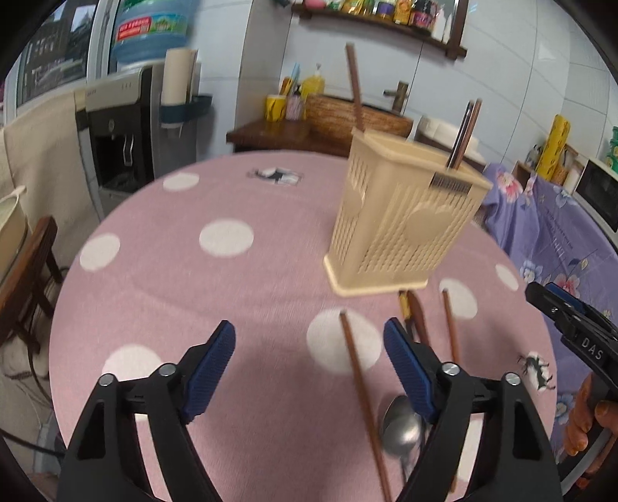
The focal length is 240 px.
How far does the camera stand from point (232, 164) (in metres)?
0.450

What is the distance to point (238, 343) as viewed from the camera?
0.620ft

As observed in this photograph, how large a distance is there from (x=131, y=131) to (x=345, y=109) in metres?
0.621

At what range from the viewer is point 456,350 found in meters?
0.210

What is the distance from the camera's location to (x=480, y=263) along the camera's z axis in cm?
35.0

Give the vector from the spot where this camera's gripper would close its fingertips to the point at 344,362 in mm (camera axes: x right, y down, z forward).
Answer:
(31, 55, 62)

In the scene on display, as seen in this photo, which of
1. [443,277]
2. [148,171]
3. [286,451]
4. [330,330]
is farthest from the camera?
[148,171]

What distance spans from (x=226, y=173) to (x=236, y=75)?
46.1cm

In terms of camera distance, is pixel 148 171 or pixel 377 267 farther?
pixel 148 171

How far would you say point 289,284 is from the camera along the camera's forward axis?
0.812 feet

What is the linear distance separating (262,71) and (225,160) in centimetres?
55.2

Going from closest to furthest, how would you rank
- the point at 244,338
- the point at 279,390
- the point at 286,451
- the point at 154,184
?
the point at 286,451 < the point at 279,390 < the point at 244,338 < the point at 154,184

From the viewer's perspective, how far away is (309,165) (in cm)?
50.7

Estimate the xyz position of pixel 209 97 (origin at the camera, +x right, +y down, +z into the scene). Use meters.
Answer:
(-0.313, -0.506, 0.569)

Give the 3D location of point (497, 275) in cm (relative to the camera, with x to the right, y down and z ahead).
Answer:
(34.6, 3.0, 33.5)

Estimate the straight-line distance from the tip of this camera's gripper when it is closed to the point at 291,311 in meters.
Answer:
0.096

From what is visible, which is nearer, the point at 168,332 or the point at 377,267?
the point at 168,332

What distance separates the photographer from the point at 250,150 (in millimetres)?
711

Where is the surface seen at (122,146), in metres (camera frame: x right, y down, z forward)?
(-0.593, -0.357, 0.511)

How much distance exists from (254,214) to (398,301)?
0.741 ft

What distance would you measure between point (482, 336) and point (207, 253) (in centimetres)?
35.7

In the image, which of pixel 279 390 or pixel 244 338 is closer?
pixel 279 390

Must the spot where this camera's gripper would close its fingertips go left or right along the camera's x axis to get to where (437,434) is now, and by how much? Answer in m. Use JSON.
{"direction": "right", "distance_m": 0.033}

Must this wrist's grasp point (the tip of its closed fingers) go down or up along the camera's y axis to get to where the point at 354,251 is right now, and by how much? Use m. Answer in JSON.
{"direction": "up", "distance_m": 0.041}

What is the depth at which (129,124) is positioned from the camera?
437 mm

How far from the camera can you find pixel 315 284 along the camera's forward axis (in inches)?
10.02

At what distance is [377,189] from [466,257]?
299 mm
